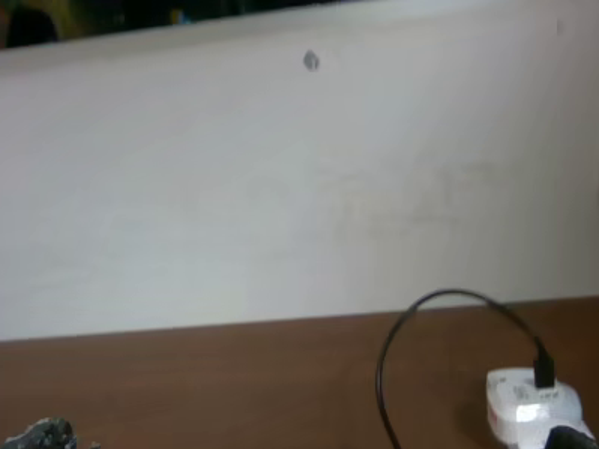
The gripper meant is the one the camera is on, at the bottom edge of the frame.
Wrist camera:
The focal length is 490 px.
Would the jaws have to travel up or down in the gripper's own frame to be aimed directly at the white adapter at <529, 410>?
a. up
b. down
b
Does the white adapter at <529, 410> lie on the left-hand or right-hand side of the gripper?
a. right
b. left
a
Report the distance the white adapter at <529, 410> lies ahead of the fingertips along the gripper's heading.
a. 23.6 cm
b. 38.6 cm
a
